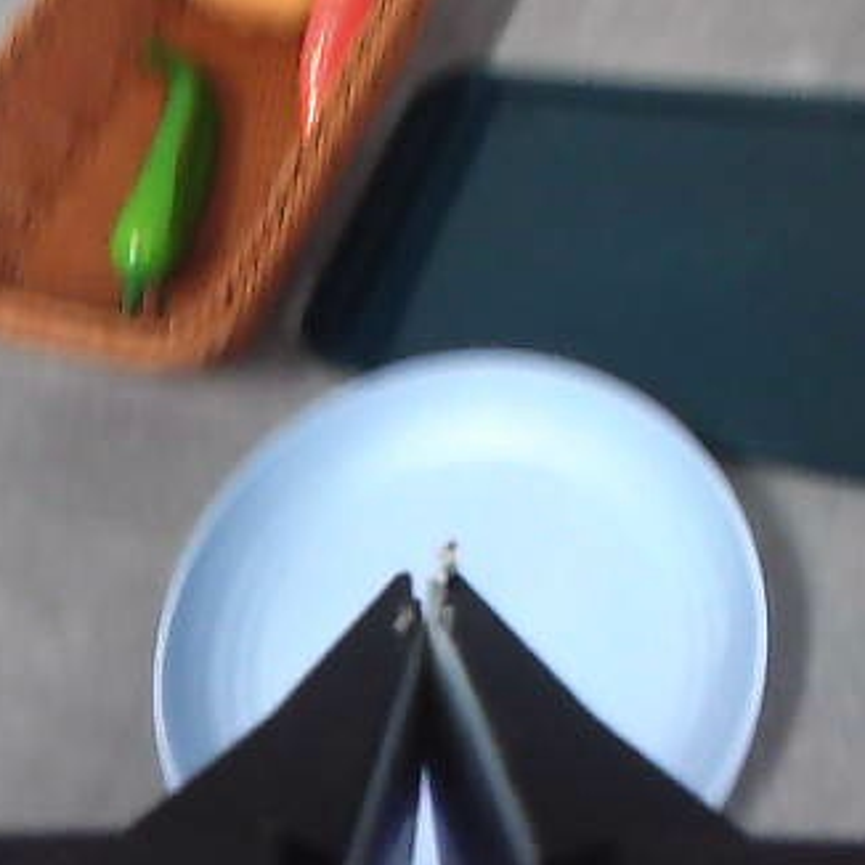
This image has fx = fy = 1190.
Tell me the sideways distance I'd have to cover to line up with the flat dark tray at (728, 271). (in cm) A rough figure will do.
right by 11
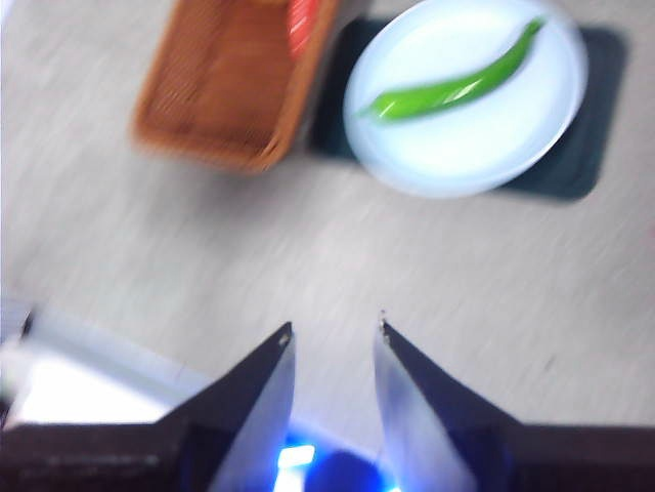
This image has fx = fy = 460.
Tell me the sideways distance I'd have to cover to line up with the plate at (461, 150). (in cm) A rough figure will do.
right by 11
